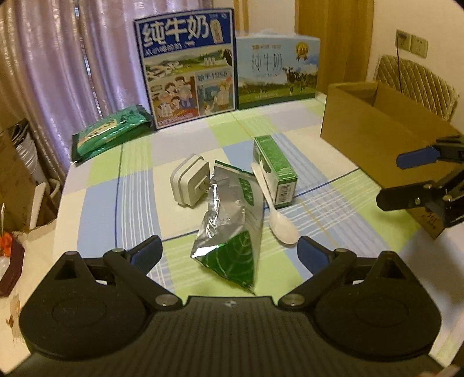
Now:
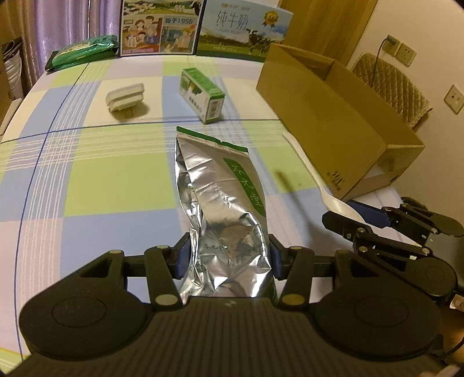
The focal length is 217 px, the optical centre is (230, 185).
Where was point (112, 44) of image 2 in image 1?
[143, 117]
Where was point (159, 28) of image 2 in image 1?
[193, 88]
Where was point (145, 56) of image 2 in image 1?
[186, 123]
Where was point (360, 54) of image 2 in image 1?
[378, 58]
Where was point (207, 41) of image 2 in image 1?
[248, 92]
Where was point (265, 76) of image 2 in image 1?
[328, 122]
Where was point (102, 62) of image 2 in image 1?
[139, 140]
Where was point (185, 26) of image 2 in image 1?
[221, 80]
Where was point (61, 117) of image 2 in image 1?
[124, 227]
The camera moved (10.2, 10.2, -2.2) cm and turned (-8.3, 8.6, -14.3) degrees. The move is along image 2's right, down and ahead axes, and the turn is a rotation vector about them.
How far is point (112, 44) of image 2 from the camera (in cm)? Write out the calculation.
Match in image 1: (143, 117)
Lens distortion: too large to triangulate
Depth by eye ≈ 42.5 cm
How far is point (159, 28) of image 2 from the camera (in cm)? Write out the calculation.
Match in image 1: (193, 88)
Lens distortion: too large to triangulate
Depth by eye ≈ 44.2 cm
